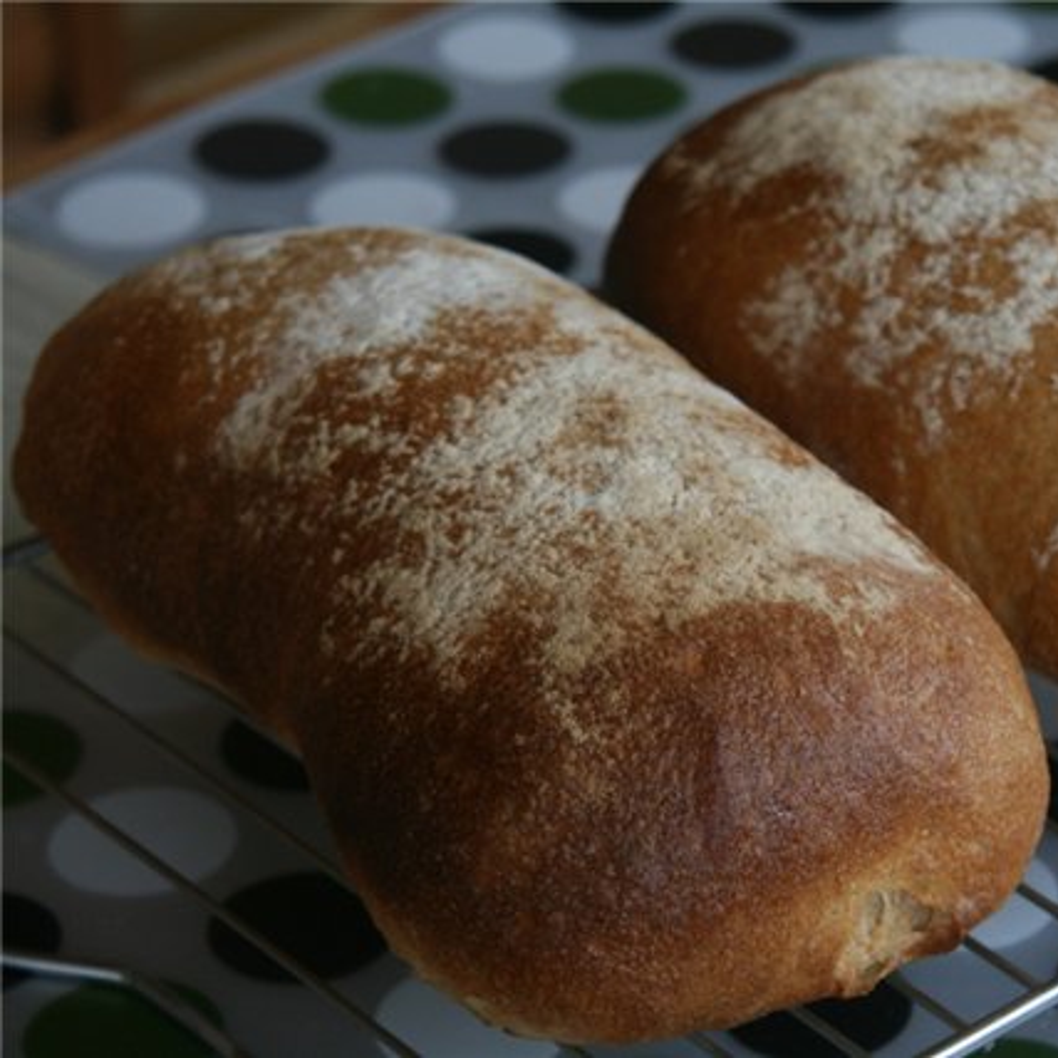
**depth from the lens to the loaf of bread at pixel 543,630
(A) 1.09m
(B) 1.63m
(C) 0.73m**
C

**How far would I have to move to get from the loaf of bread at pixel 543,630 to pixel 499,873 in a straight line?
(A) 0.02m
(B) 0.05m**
B

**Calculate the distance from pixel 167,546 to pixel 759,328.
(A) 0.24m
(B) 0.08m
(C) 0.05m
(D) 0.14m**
D

